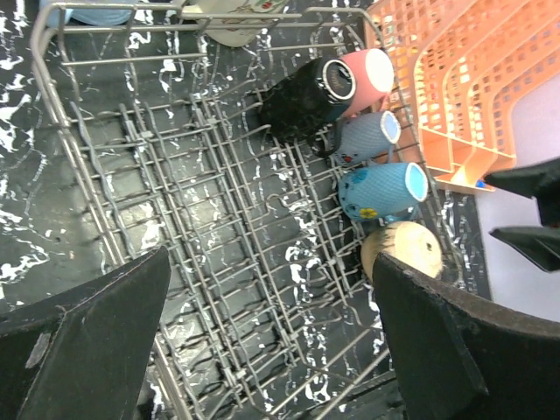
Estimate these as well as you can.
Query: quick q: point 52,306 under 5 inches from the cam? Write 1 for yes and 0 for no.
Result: 1
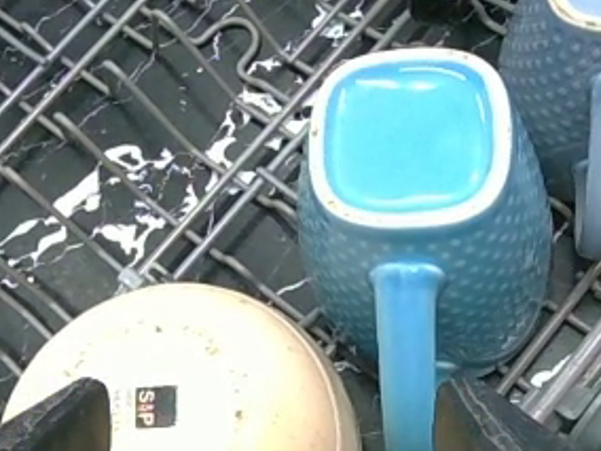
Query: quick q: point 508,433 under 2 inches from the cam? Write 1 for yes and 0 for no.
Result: 0
